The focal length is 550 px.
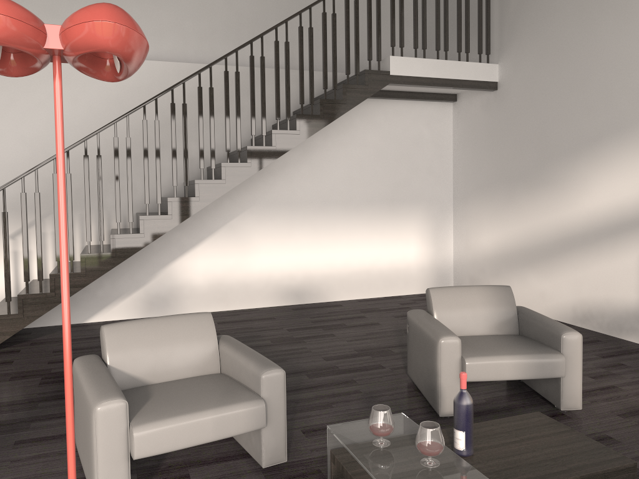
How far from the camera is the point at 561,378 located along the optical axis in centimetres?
351

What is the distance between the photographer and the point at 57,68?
1096 mm

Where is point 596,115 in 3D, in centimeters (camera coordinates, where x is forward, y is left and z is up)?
(548, -275, 102)

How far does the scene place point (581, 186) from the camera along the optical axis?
569cm

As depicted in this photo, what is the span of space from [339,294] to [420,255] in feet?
4.28

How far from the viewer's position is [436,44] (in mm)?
6590

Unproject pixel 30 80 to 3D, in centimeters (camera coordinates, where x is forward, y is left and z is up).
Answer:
(600, 314, 150)

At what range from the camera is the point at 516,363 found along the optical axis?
11.1 ft

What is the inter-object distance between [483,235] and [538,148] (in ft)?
4.79

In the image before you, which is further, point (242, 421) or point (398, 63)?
point (398, 63)

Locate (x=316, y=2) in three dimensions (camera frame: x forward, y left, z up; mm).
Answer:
(6028, 37, 2348)

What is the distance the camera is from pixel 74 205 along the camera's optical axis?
20.3 feet

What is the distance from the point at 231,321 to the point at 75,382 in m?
3.33

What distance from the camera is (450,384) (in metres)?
3.43

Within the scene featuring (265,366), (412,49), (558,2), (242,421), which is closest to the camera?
(242,421)

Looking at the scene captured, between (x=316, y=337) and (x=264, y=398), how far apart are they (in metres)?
2.70

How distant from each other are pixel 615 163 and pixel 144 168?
4.58 metres

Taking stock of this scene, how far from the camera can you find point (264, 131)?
590cm

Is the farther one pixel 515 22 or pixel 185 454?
pixel 515 22

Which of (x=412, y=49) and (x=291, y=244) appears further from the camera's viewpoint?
(x=412, y=49)

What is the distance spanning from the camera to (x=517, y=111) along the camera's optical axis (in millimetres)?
6569

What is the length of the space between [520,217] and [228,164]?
3.47 metres

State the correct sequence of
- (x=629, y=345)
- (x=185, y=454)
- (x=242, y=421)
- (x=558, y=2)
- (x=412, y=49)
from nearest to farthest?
1. (x=242, y=421)
2. (x=185, y=454)
3. (x=629, y=345)
4. (x=558, y=2)
5. (x=412, y=49)
